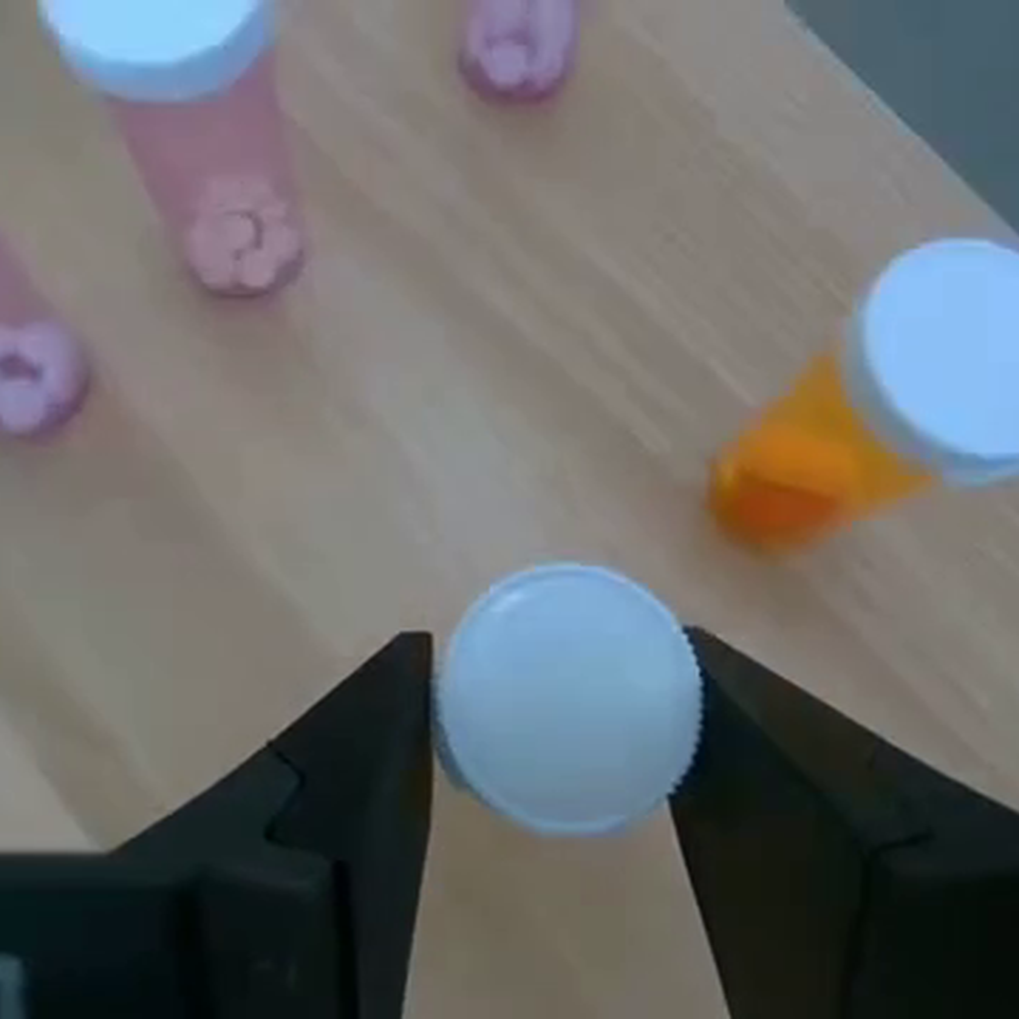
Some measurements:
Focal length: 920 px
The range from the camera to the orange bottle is 9 cm.
